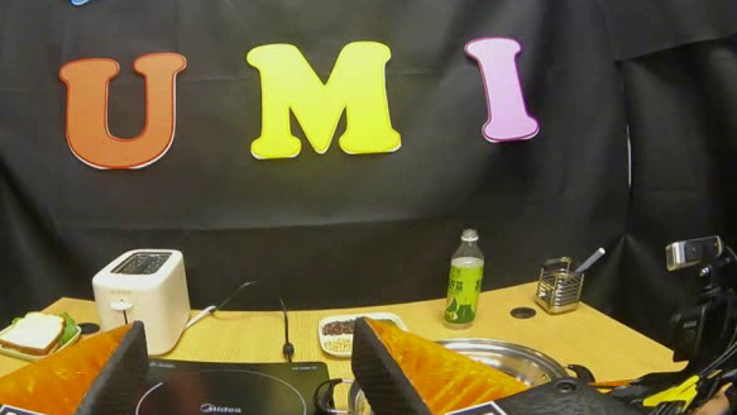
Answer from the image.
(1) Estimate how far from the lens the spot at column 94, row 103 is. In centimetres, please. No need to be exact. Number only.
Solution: 70
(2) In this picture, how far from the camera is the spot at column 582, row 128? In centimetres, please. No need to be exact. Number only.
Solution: 90
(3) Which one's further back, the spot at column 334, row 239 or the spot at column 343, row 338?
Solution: spot at column 334, row 239
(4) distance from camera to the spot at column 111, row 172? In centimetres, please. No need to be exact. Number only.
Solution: 74
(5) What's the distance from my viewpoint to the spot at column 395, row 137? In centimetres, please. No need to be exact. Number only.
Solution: 90
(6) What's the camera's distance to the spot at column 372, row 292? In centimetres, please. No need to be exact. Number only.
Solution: 92
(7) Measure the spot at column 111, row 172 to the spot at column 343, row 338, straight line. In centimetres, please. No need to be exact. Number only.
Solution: 62
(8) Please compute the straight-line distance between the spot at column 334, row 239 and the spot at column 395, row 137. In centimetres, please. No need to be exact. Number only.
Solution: 29
